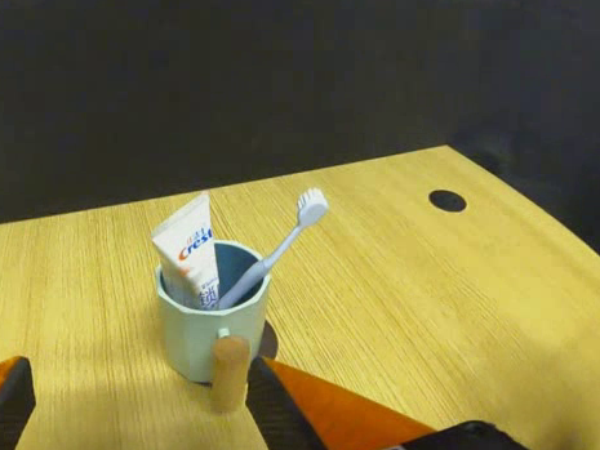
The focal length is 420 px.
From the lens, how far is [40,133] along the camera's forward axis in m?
0.337

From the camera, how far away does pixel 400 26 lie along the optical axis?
1.432ft

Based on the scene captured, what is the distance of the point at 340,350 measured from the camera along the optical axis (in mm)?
347

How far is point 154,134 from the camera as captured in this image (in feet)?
1.295

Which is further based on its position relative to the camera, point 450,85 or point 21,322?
point 450,85

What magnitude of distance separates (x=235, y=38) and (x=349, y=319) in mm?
316

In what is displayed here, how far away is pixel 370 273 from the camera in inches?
17.04

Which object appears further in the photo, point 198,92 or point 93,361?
point 198,92

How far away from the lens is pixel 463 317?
15.43 inches

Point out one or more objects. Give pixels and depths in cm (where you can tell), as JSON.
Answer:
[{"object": "small wooden handle", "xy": [231, 370]}, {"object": "cup", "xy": [210, 322]}, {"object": "wooden bench", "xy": [463, 326], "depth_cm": 38.1}, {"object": "toothbrush", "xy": [312, 208]}, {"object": "toothpaste", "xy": [189, 248]}]

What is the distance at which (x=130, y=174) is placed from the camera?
415 mm

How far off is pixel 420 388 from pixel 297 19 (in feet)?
1.300

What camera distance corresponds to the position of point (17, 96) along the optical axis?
30.1 centimetres

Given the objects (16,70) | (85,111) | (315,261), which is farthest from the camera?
(315,261)

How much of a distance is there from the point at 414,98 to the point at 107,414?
518 mm

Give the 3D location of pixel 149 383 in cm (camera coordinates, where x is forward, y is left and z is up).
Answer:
(28.8, 10.6, -14.4)

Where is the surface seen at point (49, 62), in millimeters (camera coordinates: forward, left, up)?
(294, 215, 171)

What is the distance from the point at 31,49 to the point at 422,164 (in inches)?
22.75
